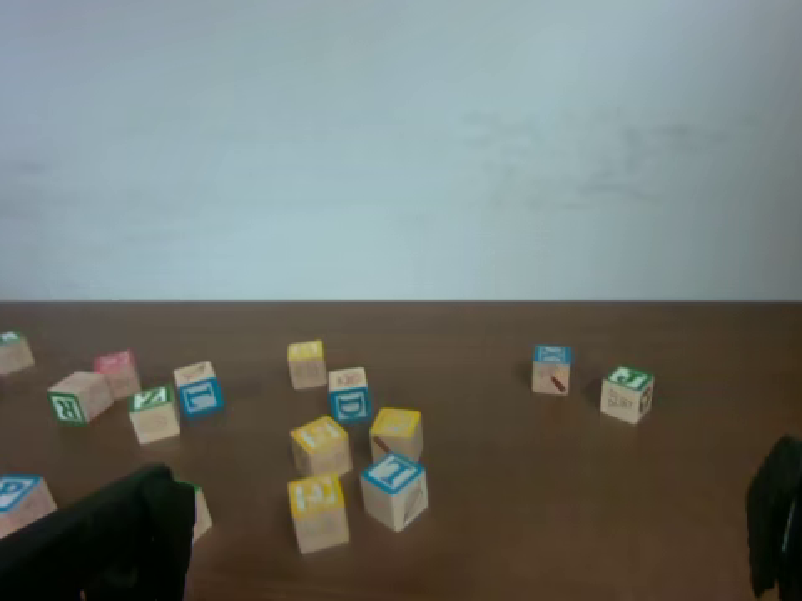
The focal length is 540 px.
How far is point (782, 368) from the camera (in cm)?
49.0
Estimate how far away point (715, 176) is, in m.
0.568
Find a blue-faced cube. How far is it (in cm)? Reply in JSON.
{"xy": [393, 478], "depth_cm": 33.5}
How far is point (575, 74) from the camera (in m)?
0.539
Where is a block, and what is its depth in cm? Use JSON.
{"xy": [15, 501], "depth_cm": 32.9}
